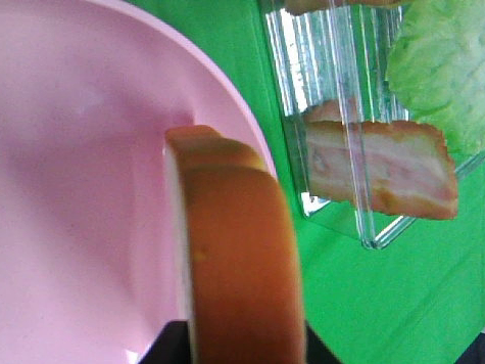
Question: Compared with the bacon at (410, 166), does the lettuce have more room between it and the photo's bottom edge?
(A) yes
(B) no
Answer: A

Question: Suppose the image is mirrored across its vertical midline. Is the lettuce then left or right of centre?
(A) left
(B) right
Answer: A

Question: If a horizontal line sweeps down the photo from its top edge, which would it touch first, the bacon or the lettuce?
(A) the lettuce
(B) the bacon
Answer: A

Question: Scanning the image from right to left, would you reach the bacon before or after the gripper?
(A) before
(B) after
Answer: A

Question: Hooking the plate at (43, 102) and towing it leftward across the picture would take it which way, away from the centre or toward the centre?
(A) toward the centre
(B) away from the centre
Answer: B

